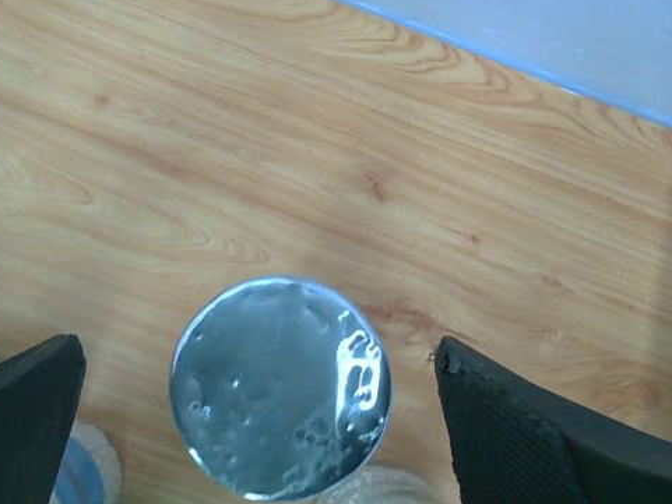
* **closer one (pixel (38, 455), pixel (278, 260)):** pixel (38, 455)
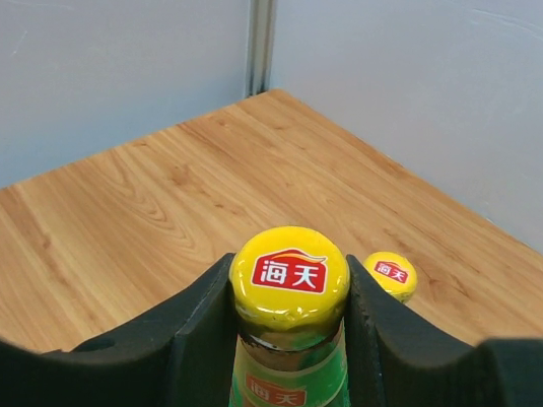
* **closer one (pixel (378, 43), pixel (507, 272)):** pixel (507, 272)
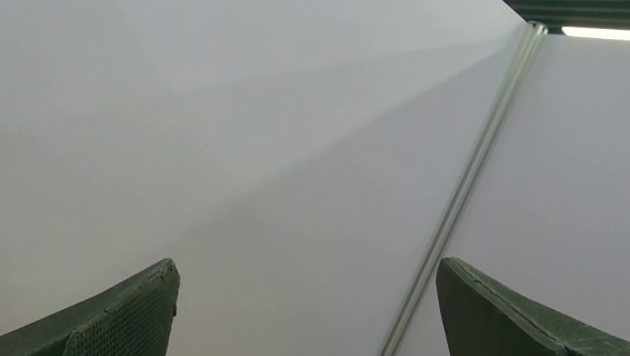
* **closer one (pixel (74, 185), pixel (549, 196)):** pixel (74, 185)
